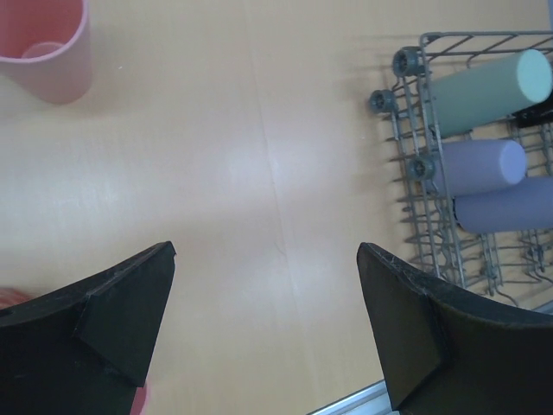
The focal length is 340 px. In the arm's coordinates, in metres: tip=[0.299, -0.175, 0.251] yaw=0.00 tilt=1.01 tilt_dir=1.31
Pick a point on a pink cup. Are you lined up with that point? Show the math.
Pink cup: pixel (45, 34)
Going straight down, the gripper lands at: (192, 242)
Error right in the image ≈ -0.138 m
Error up in the image ≈ 0.193 m
Image right, in the arm's axes = (cos(yaw), sin(yaw)) = (cos(0.00), sin(0.00)) = (1.000, 0.000)
Image up, in the arm's axes = (-sin(yaw), cos(yaw)) = (0.000, 1.000)
Move = error right * image right + error up * image up = -0.138 * (1.000, 0.000) + 0.193 * (0.000, 1.000) = (-0.138, 0.193) m
Goal = tip + move = (0.299, -0.175) + (-0.138, 0.193) = (0.161, 0.018) m
Length of the move = sqrt((-0.138)^2 + 0.193^2) = 0.237 m
Lined up (within 0.02 m)? 0.237 >= 0.02, so no
